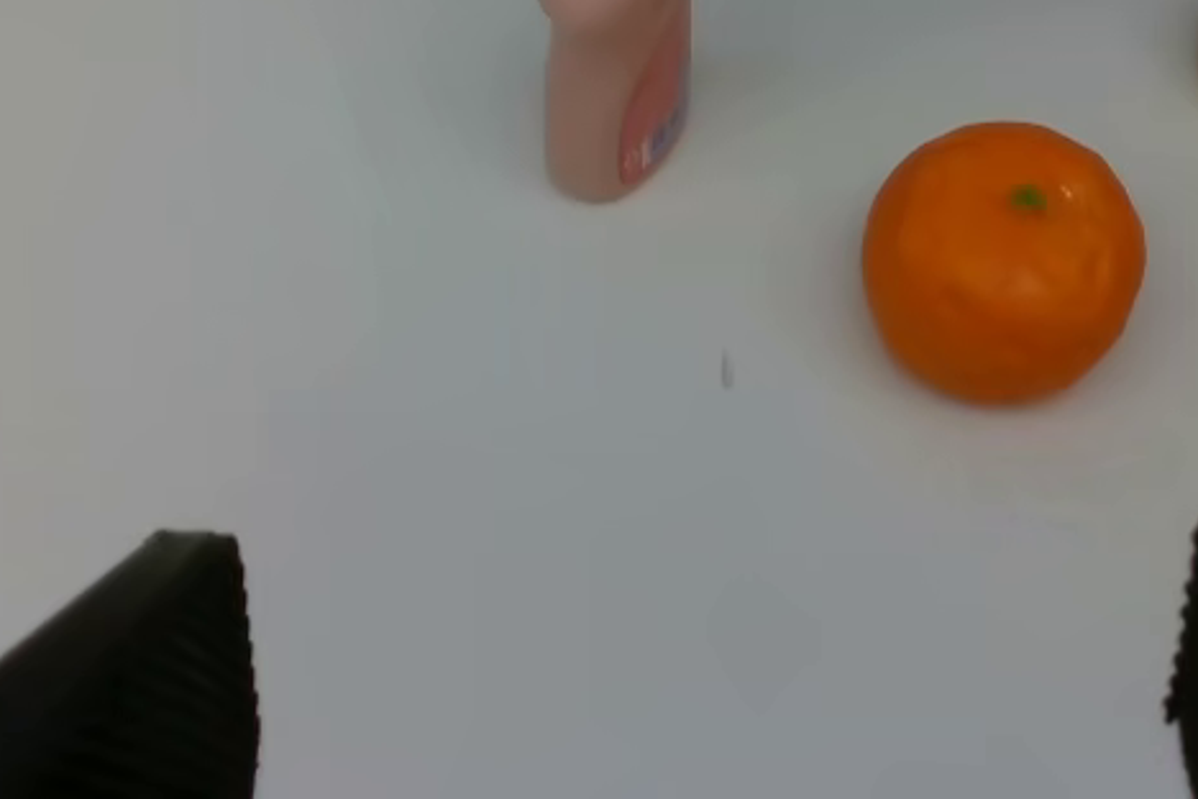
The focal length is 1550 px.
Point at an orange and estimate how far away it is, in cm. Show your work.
Position in the image: (1002, 242)
Endpoints: (863, 263), (1142, 263)
Span in the image = 1142 - 863 = 279 px
Physical span ≈ 6.9 cm
Depth = focal length * physical span / span in the image = 1550 * 6.9 / 279 = 38.3 cm
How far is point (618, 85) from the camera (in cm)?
41.6
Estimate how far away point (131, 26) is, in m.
0.486
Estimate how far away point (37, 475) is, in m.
0.397
